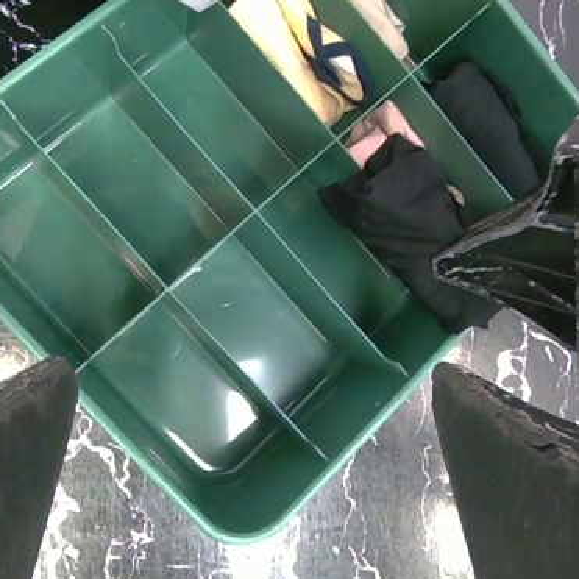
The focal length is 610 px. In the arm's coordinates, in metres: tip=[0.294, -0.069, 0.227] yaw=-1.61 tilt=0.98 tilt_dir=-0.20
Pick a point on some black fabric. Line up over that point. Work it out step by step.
Black fabric: at (398, 208)
Where the gripper would land: (174, 357)
Offset right in the picture ~ 0.089 m
Offset up in the picture ~ 0.071 m
Picture right, in the arm's axes = (cos(yaw), sin(yaw)) = (cos(-1.61), sin(-1.61)) = (-0.039, -0.999)
Picture up, in the arm's axes = (-sin(yaw), cos(yaw)) = (0.999, -0.039)
Move = offset right * picture right + offset up * picture up = 0.089 * (-0.039, -0.999) + 0.071 * (0.999, -0.039) = (0.067, -0.092) m
Goal = tip + move = (0.294, -0.069) + (0.067, -0.092) = (0.361, -0.161) m
Length of the move = sqrt(0.067**2 + (-0.092)**2) = 0.114 m
Lined up before the move (within 0.02 m)? 0.114 >= 0.02, so no
